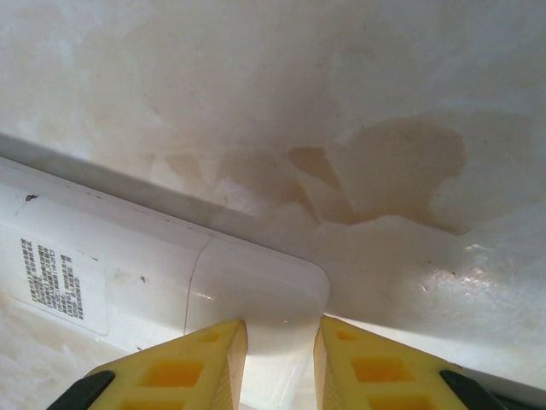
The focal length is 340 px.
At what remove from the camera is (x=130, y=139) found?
9.6 centimetres

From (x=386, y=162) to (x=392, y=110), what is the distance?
12 mm

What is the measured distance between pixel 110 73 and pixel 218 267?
0.196 feet

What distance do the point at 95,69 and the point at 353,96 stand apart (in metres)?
0.07

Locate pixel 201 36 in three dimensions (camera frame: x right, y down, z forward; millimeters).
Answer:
(-17, -41, 79)

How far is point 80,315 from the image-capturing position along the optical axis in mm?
105

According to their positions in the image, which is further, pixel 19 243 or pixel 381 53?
pixel 19 243

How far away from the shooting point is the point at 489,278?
0.268ft

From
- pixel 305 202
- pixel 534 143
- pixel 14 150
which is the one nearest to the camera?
pixel 534 143

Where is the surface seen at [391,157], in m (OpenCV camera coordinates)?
(0.027, -0.012, 0.078)

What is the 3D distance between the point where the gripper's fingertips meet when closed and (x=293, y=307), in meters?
0.01

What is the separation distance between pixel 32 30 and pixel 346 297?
0.377ft

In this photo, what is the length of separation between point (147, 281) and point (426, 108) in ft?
0.27

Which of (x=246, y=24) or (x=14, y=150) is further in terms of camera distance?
(x=14, y=150)

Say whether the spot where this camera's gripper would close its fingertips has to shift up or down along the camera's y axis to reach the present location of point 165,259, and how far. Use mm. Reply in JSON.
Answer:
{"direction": "up", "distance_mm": 22}

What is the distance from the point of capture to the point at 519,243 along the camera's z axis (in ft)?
0.25

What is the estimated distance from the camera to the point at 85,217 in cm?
9.4

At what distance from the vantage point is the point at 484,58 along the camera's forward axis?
0.214ft

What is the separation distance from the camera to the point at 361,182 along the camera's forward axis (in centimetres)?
8.2

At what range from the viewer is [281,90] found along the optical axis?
0.08 m

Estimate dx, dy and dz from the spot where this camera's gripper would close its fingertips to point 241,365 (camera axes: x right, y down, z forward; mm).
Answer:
(-10, 10, 4)

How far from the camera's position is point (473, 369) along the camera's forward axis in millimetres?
93

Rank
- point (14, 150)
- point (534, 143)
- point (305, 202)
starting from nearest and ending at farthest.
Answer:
point (534, 143)
point (305, 202)
point (14, 150)

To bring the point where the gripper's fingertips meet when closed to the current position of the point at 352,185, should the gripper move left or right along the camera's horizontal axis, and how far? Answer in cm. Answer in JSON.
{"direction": "right", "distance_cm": 1.9}

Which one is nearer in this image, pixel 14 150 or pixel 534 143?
pixel 534 143

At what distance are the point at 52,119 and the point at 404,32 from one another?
0.10m

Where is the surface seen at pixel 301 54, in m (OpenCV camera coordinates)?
(0.006, -0.034, 0.074)
